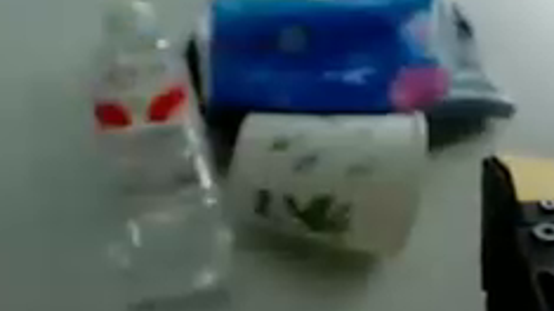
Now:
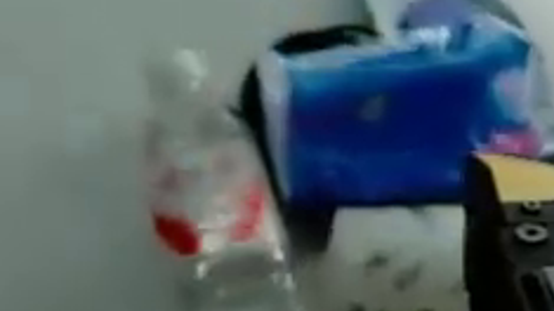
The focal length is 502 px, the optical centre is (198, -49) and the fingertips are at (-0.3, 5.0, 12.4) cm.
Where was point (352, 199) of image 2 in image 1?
[267, 106]
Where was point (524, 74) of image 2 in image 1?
[430, 18]
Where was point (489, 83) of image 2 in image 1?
[399, 27]
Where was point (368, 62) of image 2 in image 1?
[288, 1]
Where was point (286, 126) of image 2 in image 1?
[210, 49]
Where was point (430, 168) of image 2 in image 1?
[341, 90]
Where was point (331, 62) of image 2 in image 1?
[254, 0]
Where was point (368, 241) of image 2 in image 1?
[272, 130]
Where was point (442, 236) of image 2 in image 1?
[344, 132]
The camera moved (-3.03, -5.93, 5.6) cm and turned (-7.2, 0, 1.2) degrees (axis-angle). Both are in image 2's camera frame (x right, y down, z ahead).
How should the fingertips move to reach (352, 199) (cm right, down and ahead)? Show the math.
Match in image 1: (267, 106)
Lens distortion: too large to triangulate
Depth by eye ≈ 18.4 cm
Right of the camera ≈ 6.4 cm
Down from the camera ≈ 10.4 cm
From the fingertips = (right, down, depth) − fingertips = (6.4, 10.4, 18.4) − (-0.3, 5.0, 12.4) = (6.7, 5.4, 6.0) cm
Between the fingers? no
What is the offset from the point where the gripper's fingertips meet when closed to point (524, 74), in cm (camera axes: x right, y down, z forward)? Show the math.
Match in image 1: (430, 18)
Lens distortion: too large to triangulate
Depth by eye ≈ 20.4 cm
Right of the camera ≈ 16.1 cm
Down from the camera ≈ 6.1 cm
From the fingertips = (right, down, depth) − fingertips = (16.1, 6.1, 20.4) − (-0.3, 5.0, 12.4) = (16.4, 1.1, 8.0) cm
Between the fingers? no
